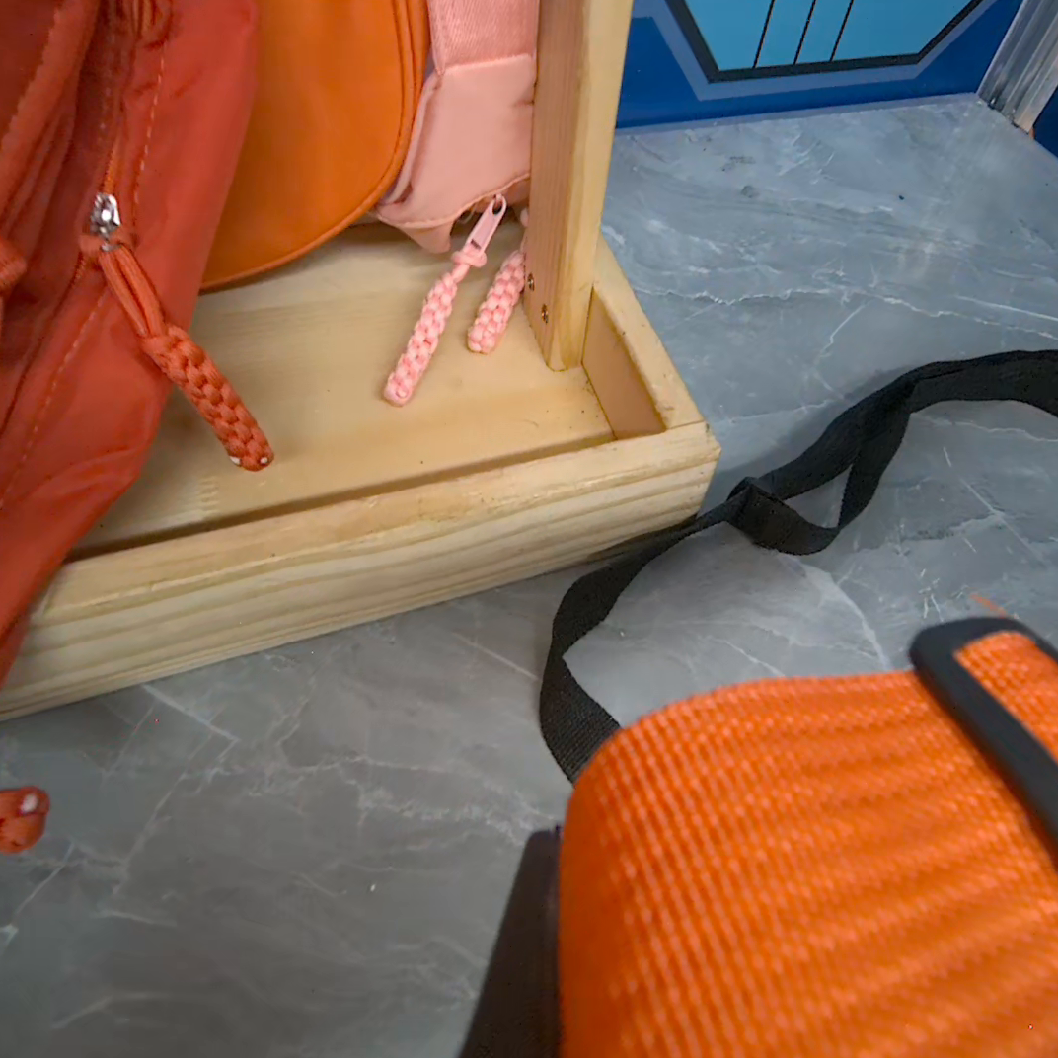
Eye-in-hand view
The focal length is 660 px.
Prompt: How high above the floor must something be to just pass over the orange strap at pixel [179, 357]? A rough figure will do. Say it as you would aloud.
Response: Ten centimetres

